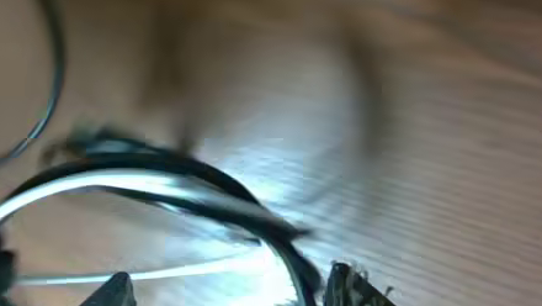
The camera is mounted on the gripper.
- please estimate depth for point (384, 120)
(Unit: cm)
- 18.3 centimetres
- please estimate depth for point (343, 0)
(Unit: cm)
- 17.7 centimetres
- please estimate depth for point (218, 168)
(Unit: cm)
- 21.0 centimetres
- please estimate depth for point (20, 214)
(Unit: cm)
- 25.8 centimetres
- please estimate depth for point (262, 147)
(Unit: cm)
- 20.1 centimetres
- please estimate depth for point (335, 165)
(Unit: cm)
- 19.4 centimetres
